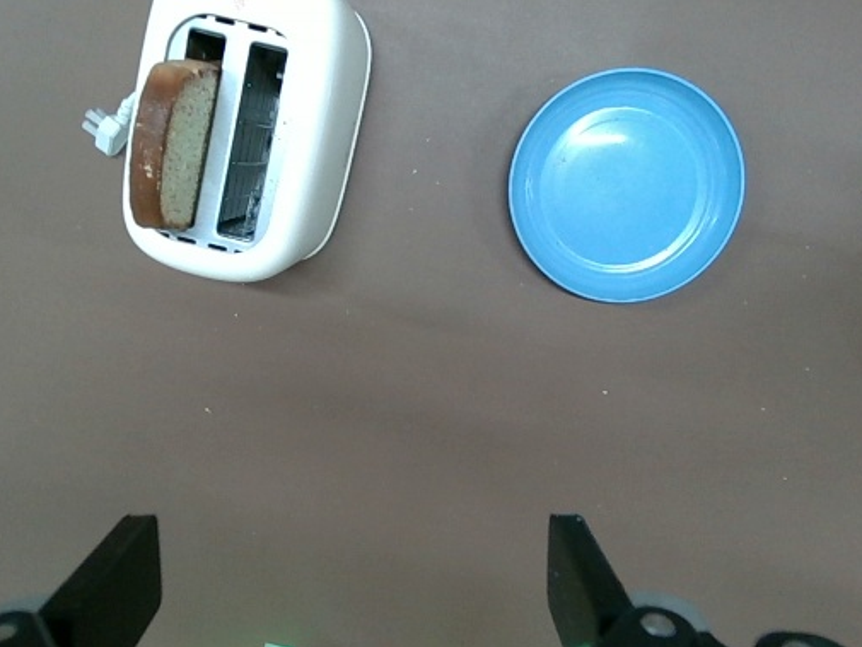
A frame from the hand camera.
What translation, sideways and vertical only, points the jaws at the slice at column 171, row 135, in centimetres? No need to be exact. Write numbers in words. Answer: Left twelve centimetres and up thirteen centimetres.
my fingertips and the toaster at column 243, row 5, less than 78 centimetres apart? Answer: Yes.
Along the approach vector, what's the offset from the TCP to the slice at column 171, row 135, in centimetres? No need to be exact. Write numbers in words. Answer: Twenty-three centimetres.
